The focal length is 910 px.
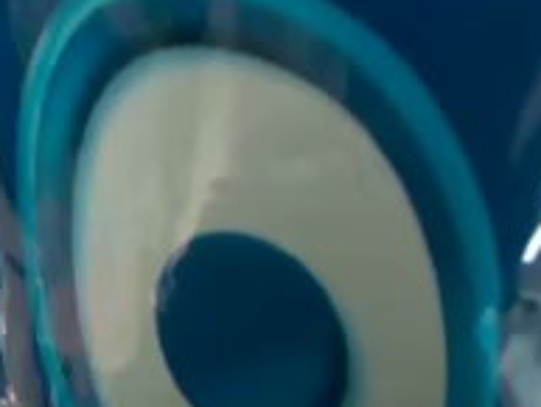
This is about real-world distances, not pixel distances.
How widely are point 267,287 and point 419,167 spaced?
0.012 meters

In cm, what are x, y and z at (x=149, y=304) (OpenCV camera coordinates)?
(-0.8, 0.7, 5.9)

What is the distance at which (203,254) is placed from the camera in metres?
0.058

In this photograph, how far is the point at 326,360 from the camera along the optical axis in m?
0.057

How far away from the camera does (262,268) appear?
5.8 centimetres

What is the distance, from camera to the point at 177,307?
0.059 meters

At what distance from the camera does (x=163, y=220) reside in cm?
5.9

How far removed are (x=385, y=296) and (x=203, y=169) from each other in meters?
0.014

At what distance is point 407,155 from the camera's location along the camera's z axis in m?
0.055

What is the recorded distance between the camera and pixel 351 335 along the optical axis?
0.057 meters

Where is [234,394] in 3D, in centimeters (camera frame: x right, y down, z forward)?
(-0.2, 1.2, 5.9)

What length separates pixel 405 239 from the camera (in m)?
0.056

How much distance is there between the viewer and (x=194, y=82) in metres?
0.058

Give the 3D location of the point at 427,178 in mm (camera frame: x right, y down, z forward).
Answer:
(9, -2, 55)
